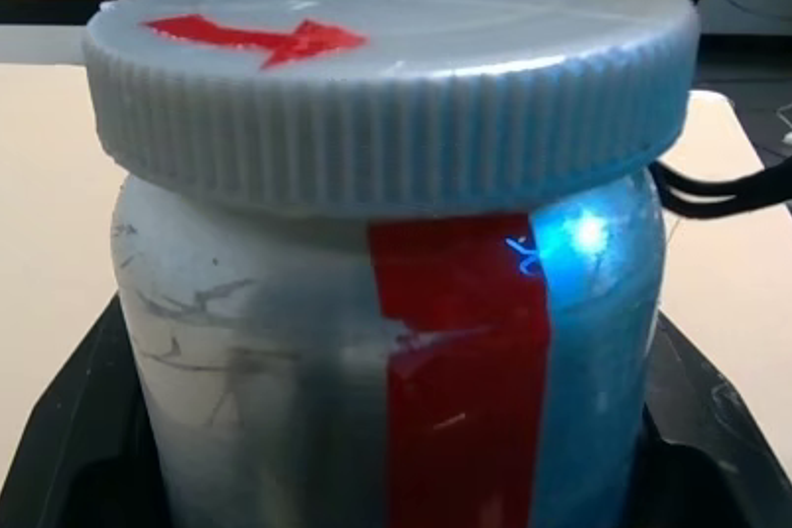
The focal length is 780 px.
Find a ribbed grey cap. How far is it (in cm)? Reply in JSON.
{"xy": [395, 77], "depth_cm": 5.9}
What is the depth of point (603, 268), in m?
0.069
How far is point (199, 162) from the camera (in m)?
0.065
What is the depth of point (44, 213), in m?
0.432
